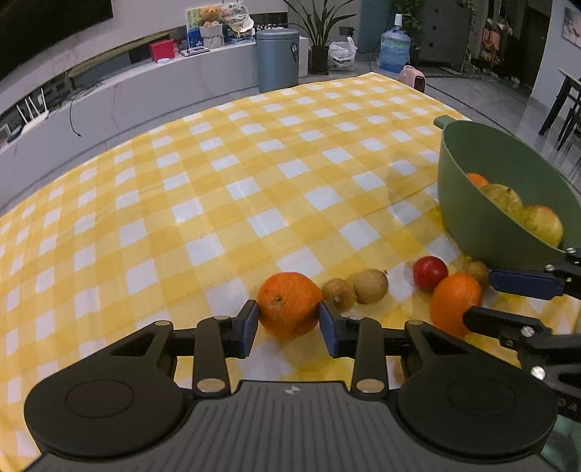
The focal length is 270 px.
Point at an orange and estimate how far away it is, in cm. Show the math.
Pixel: (289, 297)
Edge pixels: (289, 272), (289, 338)
Apparent span = 338 - 272 = 66 px
Actual span ≈ 3.8 cm
Depth = focal length * actual span / apparent span = 270 * 3.8 / 66 = 15.5 cm
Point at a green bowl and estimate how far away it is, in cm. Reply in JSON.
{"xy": [471, 146], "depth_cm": 26.1}
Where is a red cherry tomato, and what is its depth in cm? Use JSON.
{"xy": [428, 269], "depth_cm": 19.4}
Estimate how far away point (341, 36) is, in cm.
183.2
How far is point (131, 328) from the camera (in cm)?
18.0
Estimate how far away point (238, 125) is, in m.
0.37
